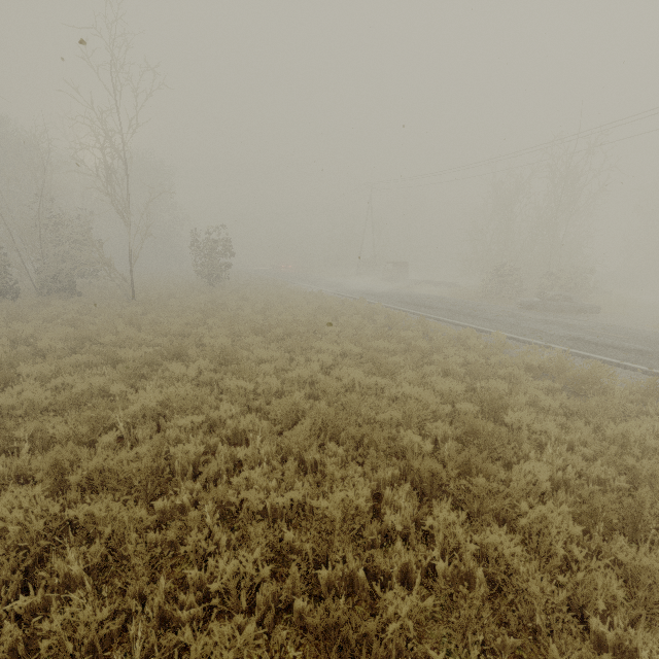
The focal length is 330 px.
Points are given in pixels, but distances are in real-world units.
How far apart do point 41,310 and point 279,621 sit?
16.8 meters

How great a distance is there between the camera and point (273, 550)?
3.73m

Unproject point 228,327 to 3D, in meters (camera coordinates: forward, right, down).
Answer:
(12.32, -3.79, -0.06)

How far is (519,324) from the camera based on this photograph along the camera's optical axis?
1471 centimetres

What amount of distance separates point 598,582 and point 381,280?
3333cm

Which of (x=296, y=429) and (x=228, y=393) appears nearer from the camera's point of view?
(x=296, y=429)

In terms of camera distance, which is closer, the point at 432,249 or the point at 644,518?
the point at 644,518

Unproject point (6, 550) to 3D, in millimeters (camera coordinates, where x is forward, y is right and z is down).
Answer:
(3299, -3232, 2211)

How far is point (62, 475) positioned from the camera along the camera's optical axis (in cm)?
483

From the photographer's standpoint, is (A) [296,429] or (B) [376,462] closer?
(B) [376,462]

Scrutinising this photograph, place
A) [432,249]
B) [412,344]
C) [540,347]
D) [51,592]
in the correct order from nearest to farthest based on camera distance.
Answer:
1. [51,592]
2. [412,344]
3. [540,347]
4. [432,249]

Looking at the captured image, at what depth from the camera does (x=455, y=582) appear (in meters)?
3.32

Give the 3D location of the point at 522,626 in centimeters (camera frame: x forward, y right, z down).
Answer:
(299, 175, 269)

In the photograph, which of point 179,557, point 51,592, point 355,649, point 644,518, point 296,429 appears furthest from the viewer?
point 296,429

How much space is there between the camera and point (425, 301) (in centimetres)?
2142

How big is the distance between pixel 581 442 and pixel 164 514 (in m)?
6.57

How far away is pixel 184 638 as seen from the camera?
7.80 ft

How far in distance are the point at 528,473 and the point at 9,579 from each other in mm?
6121

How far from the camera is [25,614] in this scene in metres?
2.82

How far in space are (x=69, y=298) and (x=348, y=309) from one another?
15991mm

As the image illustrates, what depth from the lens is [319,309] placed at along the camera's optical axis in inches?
653

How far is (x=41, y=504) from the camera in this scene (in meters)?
3.71
